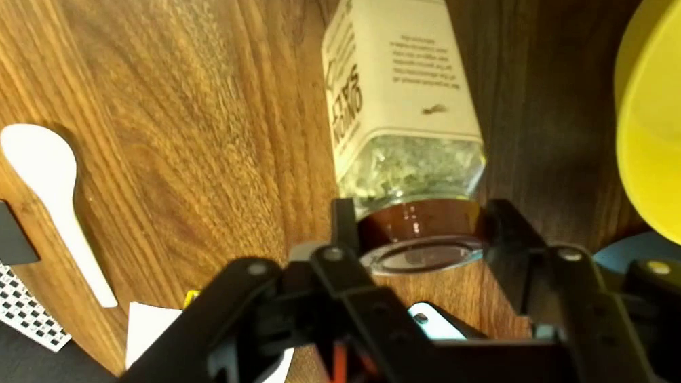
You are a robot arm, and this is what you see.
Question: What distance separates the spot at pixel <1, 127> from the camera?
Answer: I'd say 275 millimeters.

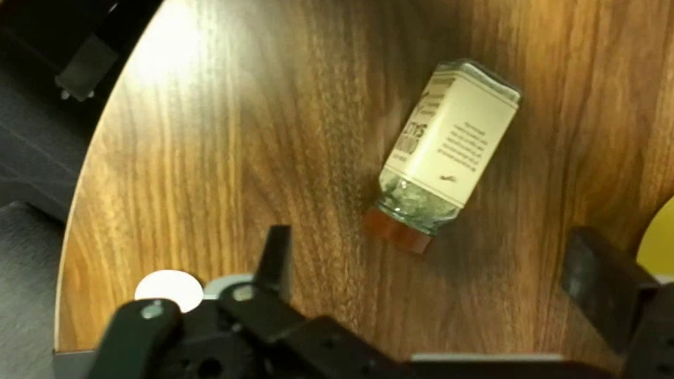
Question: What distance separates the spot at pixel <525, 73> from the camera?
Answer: I'd say 321 millimeters.

